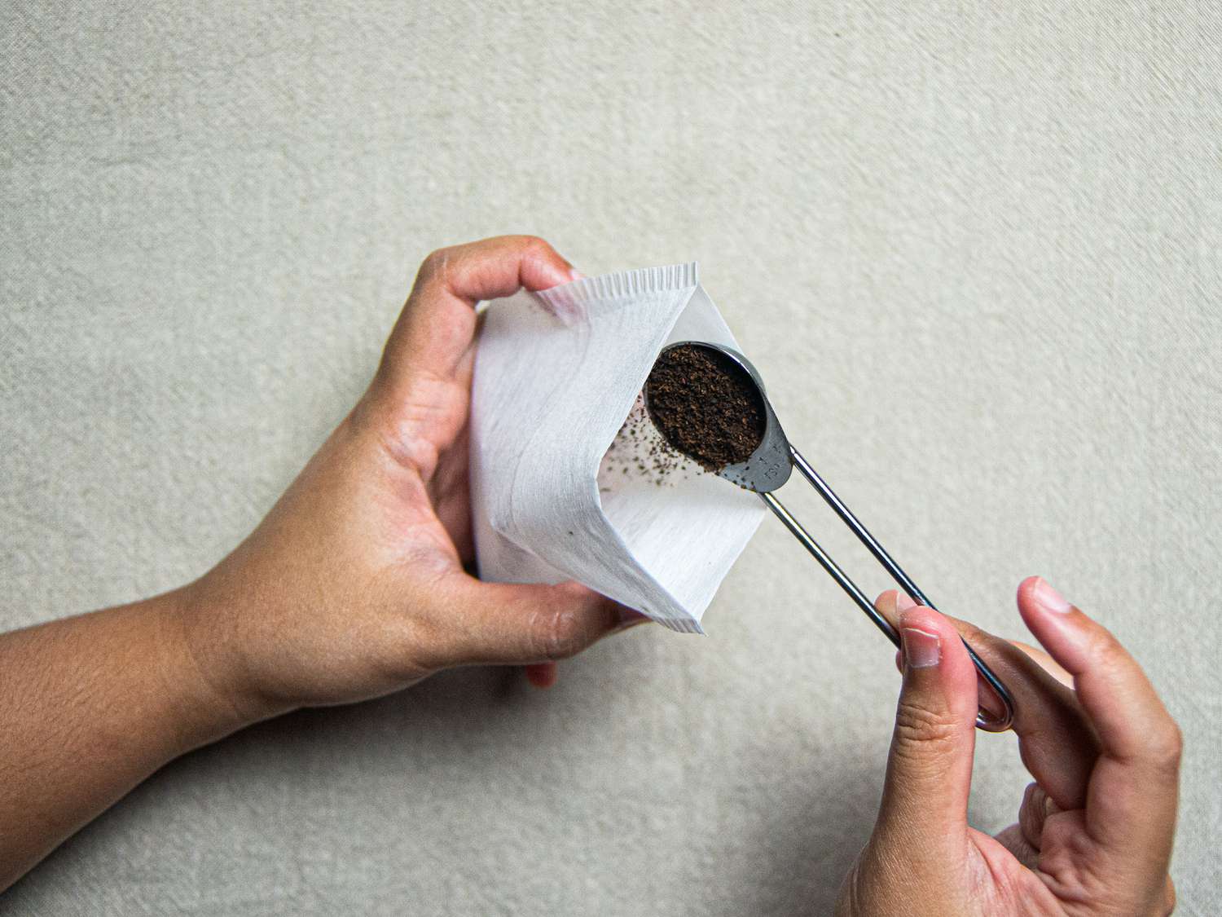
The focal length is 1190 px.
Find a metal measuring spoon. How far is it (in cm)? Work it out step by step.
Pixel: (777, 473)
Opposite edges: (674, 345), (1004, 730)
Apparent span = sqrt((1004 - 674)**2 + (730 - 345)**2) = 507 px
Actual span ~ 14.0 cm
Depth = focal length * actual span / apparent span = 1190 * 14.0 / 507 = 32.9 cm
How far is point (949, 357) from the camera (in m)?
0.47
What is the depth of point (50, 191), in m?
0.48
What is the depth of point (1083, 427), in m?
0.47
